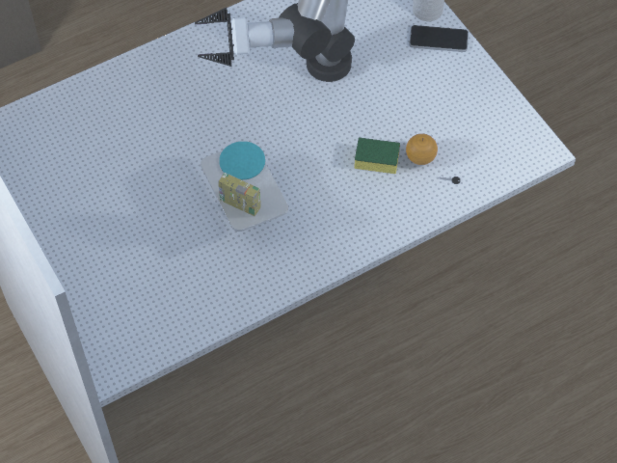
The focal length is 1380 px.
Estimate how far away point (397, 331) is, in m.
3.909
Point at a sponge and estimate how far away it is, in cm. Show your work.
Position in the image: (377, 155)
Edge pixels: (356, 152), (397, 158)
Size in pixels = sqrt((397 - 356)^2 + (158 - 152)^2) = 41 px
Actual size ≈ 9.5 cm
Distance = focal length * actual size / size in pixels = 1380 * 9.5 / 41 = 319.8 cm
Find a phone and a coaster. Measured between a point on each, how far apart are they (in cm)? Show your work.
Phone: pixel (439, 39), depth ≈ 337.2 cm
Coaster: pixel (242, 160), depth ≈ 307.9 cm
Gap across the image ≈ 56.3 cm
Depth gap = 337.2 - 307.9 = 29.3 cm
Straight-line distance = sqrt(gap across the image^2 + depth gap^2) = sqrt(56.3^2 + 29.3^2) = 63.5 cm
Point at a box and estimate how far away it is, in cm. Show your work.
Position in the image: (239, 194)
Edge pixels: (219, 185), (261, 204)
Size in pixels = sqrt((261 - 219)^2 + (204 - 185)^2) = 46 px
Actual size ≈ 10.0 cm
Distance = focal length * actual size / size in pixels = 1380 * 10.0 / 46 = 300.0 cm
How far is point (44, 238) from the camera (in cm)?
308.2
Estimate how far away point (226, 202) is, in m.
3.018
